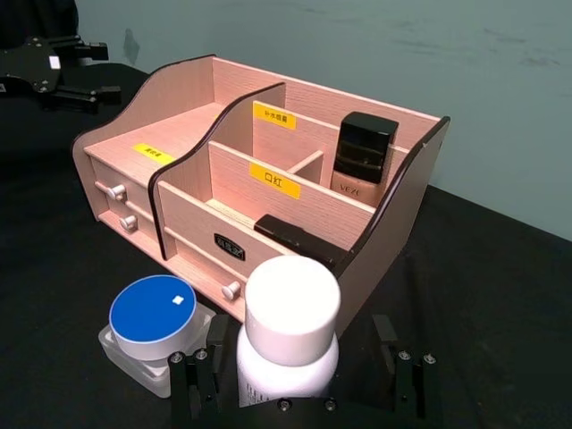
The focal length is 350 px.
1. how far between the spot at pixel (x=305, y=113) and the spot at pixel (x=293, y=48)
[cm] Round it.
22
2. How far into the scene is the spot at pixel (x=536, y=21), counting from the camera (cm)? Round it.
34
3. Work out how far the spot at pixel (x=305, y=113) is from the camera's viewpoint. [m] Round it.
0.37
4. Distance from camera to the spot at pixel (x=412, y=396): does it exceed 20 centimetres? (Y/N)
N
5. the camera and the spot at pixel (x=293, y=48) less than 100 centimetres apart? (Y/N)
Y
